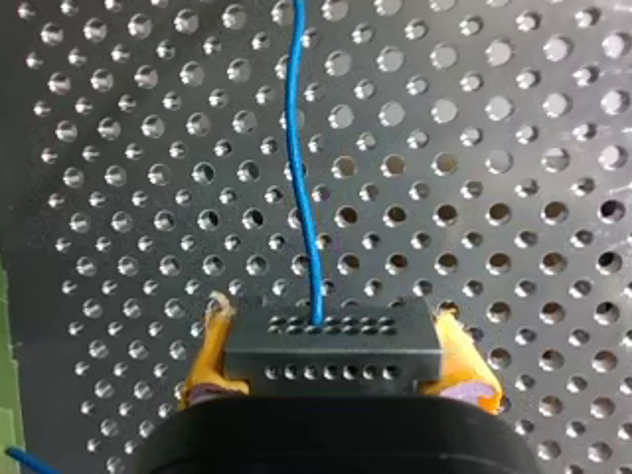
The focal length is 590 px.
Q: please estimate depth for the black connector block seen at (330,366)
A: 110 mm.
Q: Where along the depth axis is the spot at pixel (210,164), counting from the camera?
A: 250 mm.
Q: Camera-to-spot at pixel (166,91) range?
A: 248 mm.
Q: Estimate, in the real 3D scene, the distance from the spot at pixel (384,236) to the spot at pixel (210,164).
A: 78 mm.
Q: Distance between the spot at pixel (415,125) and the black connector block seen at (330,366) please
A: 143 mm.
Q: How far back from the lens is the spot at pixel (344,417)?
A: 79 mm.
